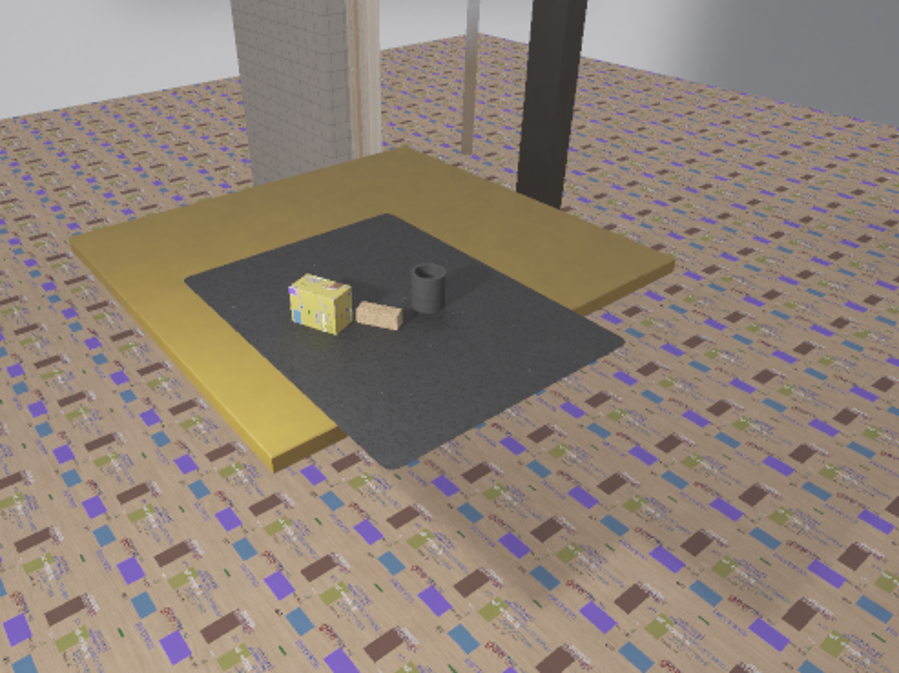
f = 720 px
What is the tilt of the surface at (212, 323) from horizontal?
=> Around 0 degrees
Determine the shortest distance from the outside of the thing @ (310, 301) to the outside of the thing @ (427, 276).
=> Around 99 millimeters
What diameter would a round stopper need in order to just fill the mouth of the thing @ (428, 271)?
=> Around 44 millimeters
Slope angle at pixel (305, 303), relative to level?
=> Around 89 degrees
